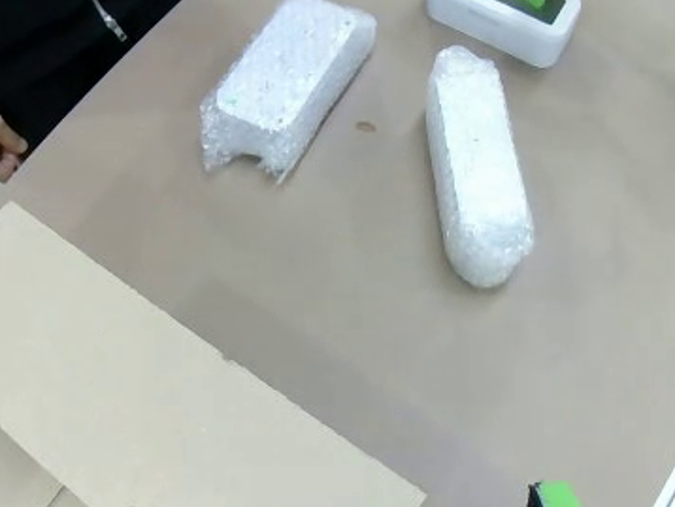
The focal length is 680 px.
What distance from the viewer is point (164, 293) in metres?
0.522

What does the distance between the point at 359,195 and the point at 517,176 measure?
13.6cm

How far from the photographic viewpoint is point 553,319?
19.77 inches

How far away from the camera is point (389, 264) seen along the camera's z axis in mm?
524

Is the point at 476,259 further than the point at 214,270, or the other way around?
the point at 214,270

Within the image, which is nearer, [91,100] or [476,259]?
[476,259]

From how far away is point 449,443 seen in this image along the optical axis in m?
0.469

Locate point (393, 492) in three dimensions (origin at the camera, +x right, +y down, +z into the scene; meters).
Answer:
(0.031, 0.131, 0.357)

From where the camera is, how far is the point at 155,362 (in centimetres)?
38.9

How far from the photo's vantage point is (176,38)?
625mm

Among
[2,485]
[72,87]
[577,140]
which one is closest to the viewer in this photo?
[2,485]

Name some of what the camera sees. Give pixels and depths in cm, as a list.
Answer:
- clock (506, 4): 56.7 cm
- bundles (289, 83): 53.2 cm

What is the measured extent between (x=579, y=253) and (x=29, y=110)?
1.923 ft

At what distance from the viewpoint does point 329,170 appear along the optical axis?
55.9 centimetres

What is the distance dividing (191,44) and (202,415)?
0.386m

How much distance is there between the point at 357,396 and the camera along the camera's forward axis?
0.486m

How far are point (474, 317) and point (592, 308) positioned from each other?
0.316 feet

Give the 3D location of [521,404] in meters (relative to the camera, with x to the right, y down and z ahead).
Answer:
(0.136, 0.108, 0.478)
